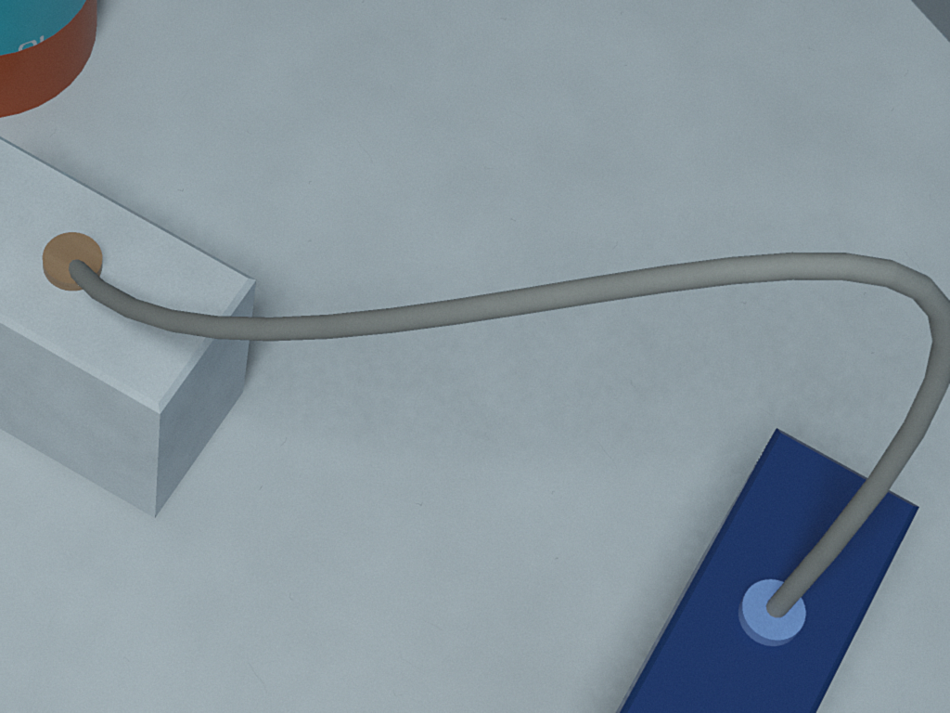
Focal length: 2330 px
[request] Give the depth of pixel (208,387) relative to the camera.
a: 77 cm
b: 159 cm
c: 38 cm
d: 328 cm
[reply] a
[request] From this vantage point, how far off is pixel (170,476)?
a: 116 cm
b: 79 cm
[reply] b
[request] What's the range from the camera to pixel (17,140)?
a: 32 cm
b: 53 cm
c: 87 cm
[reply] c
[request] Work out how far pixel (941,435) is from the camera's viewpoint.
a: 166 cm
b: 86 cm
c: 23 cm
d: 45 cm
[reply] b
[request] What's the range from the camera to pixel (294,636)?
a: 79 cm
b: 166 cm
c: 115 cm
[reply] a
